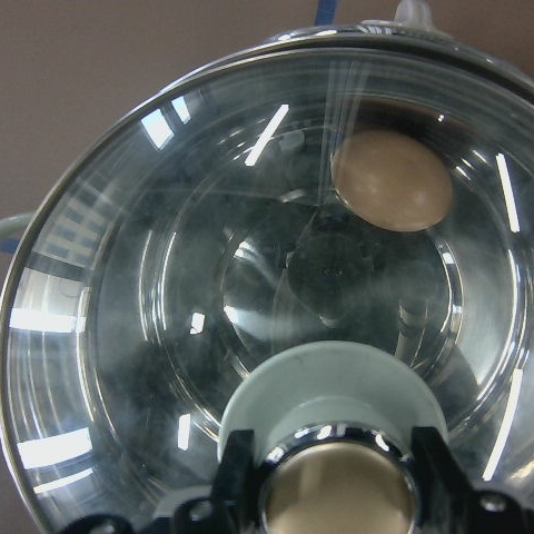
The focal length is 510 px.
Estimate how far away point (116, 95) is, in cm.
29.9
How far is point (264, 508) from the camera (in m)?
0.13
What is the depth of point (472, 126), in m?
0.19
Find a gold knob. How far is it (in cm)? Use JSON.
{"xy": [337, 503], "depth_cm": 12.5}
